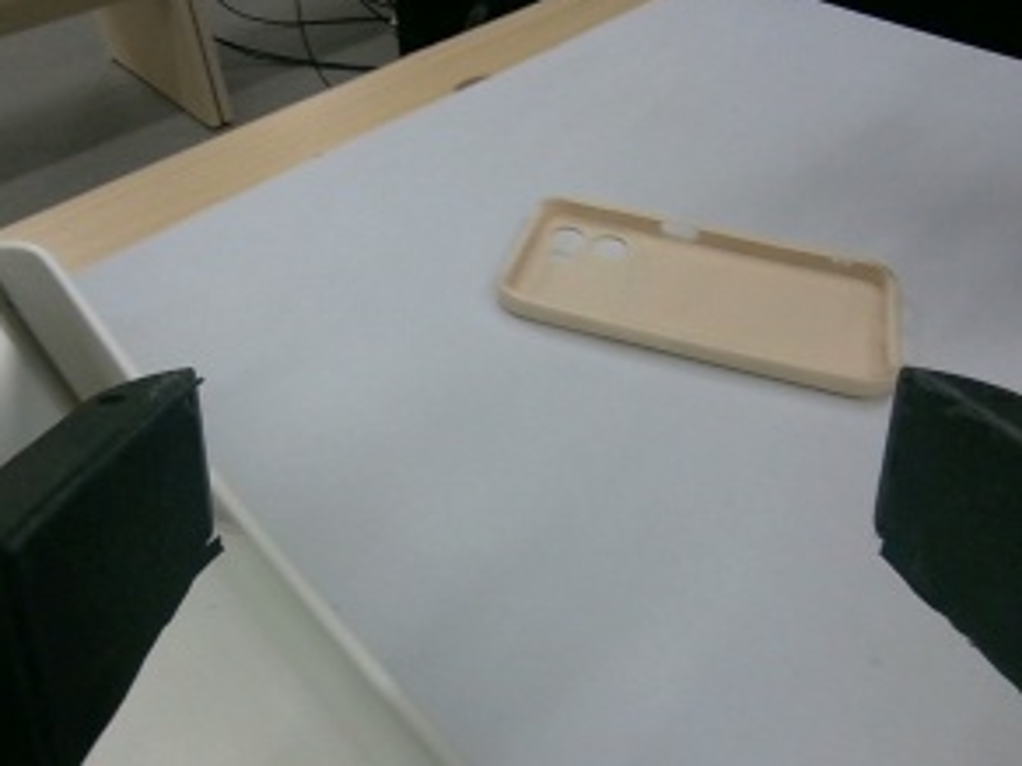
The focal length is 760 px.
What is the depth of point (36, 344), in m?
0.223
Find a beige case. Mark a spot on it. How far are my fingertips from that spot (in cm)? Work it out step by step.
Where the fingertips would meet: at (547, 397), depth ≈ 11.4 cm
Beige case: at (747, 302), depth ≈ 34.3 cm
Ahead = object depth - fingertip depth = 34.3 - 11.4 = 22.9 cm
Right of the fingertips ≈ 11.0 cm
Down from the fingertips ≈ -2.8 cm
Distance = √(ahead² + right² + down²) = √(22.9² + 11.0² + (-2.8)²) = 25.6 cm
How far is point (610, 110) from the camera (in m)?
0.467
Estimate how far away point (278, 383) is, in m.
0.312
